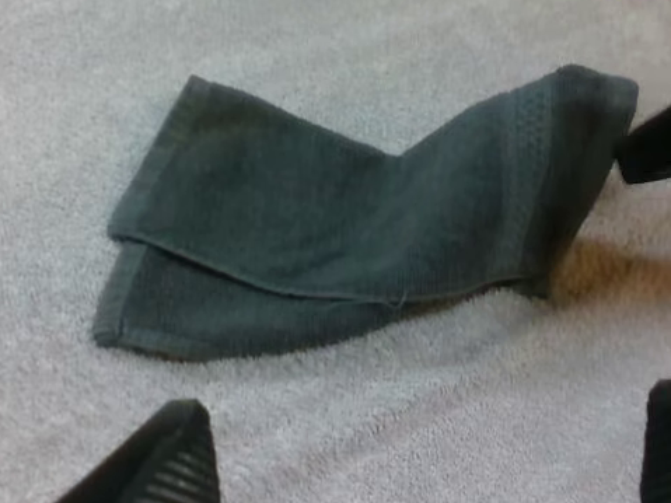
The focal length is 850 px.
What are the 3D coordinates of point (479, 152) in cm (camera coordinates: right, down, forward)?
(7.6, -5.3, 44.6)

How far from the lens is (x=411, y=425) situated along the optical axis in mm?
411

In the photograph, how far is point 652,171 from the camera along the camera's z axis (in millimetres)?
381

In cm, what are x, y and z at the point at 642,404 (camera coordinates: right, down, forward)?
(16.4, 8.2, 45.0)

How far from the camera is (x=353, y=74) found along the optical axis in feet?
1.821

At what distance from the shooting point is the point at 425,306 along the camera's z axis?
456 millimetres

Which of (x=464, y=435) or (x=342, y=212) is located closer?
(x=464, y=435)

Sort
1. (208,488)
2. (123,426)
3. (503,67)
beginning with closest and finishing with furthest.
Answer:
(208,488) < (123,426) < (503,67)

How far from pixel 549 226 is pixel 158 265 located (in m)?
0.207

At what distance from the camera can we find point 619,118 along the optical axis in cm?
43.5

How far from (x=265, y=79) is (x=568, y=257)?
0.215m

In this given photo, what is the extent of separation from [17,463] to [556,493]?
9.51 inches

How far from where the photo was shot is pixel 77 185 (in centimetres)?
45.2

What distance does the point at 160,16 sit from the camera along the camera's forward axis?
0.544 m

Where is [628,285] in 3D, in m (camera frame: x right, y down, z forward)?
(0.174, 0.020, 0.500)

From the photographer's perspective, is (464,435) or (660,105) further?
(660,105)

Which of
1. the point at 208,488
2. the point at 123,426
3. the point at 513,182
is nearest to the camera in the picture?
the point at 208,488

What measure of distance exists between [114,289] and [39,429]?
0.076 m

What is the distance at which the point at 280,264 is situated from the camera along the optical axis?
44.7 cm

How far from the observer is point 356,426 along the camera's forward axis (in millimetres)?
405

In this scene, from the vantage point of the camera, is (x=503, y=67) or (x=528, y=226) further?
(x=503, y=67)

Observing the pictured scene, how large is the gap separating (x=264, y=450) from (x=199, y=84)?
223 millimetres

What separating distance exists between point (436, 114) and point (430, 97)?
0.016 m
